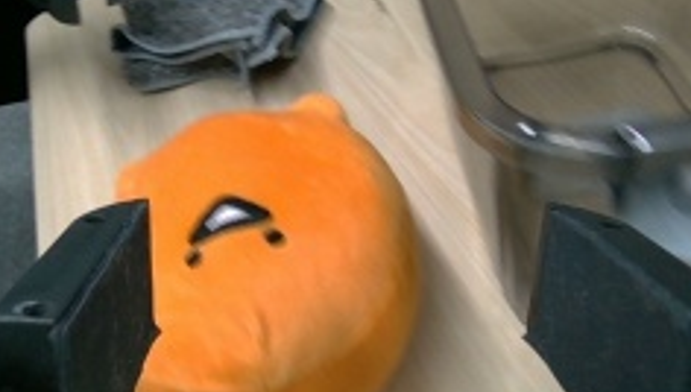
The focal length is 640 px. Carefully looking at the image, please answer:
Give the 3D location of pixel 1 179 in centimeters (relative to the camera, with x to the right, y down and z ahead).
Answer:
(-84.2, -4.0, 148.0)

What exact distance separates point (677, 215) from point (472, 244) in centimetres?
14.0

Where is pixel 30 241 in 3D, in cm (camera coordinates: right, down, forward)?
(-68.5, 9.9, 132.3)

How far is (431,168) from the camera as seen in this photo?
345 mm

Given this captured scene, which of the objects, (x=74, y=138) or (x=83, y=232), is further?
(x=74, y=138)

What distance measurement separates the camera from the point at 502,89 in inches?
14.86

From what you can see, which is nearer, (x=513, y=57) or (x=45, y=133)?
(x=513, y=57)

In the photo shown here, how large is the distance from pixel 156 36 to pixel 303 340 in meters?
0.310

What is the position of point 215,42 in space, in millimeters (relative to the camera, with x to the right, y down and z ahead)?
(-79, -93, 378)

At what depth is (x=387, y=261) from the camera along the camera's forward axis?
0.212m

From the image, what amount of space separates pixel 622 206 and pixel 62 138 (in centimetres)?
36.2

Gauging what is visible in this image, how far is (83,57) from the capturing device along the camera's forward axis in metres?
0.484

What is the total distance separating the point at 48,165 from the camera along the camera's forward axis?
0.401 meters

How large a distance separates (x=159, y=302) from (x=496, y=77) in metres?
0.262

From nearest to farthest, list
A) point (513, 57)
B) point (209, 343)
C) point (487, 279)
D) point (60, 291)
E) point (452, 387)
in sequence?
point (60, 291) < point (209, 343) < point (452, 387) < point (487, 279) < point (513, 57)

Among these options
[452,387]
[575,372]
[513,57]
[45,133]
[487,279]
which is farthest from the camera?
[45,133]

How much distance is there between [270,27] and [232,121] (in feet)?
0.481

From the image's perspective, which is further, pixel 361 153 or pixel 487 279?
pixel 487 279

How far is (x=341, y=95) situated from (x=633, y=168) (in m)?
0.256

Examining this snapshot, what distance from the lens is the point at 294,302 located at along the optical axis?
19.2cm

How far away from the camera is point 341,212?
0.698ft

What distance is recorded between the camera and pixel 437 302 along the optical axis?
289 millimetres

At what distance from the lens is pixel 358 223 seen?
213 mm
